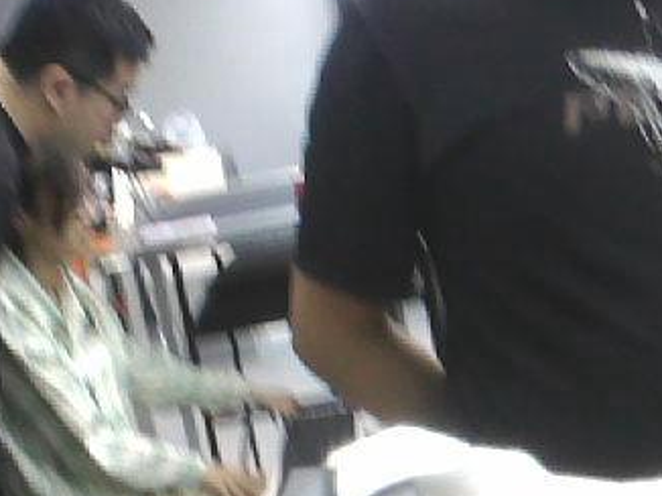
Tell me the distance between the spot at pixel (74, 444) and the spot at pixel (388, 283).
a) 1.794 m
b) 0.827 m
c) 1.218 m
b)
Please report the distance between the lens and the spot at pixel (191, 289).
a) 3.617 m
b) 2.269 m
b)
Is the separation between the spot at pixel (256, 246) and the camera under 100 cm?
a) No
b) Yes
a)
